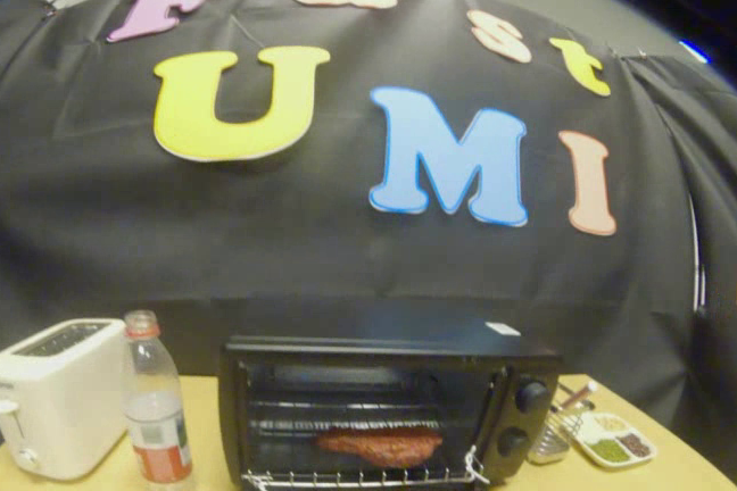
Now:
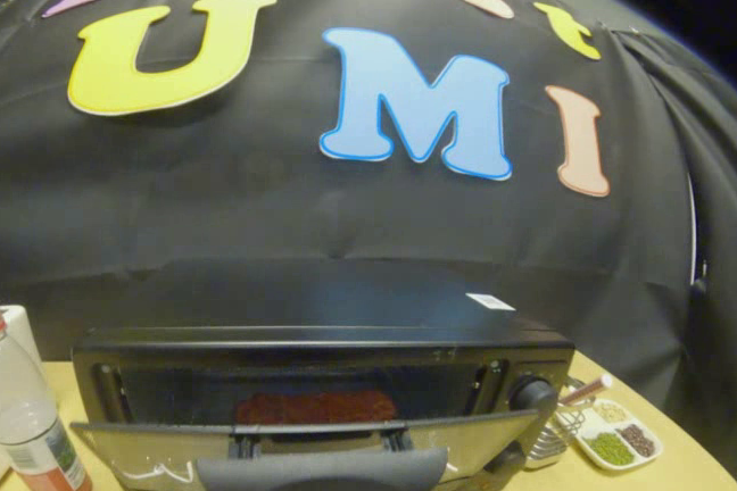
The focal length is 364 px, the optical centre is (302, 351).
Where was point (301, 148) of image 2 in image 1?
[354, 200]
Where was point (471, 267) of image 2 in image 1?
[491, 303]
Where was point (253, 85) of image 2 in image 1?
[314, 140]
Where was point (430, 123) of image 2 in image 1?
[459, 177]
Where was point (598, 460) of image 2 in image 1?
[597, 459]
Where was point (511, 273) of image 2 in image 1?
[526, 307]
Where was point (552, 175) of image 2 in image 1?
[563, 218]
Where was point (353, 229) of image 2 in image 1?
[396, 270]
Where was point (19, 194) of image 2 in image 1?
[101, 223]
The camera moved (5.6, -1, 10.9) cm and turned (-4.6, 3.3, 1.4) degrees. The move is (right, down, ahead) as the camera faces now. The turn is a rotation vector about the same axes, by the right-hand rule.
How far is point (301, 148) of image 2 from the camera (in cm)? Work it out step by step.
In image 1: (354, 200)
Lens distortion: too large to triangulate
Depth by eye ≈ 47.5 cm
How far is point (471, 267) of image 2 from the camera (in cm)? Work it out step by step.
In image 1: (491, 303)
Lens distortion: too large to triangulate
Depth by eye ≈ 58.1 cm
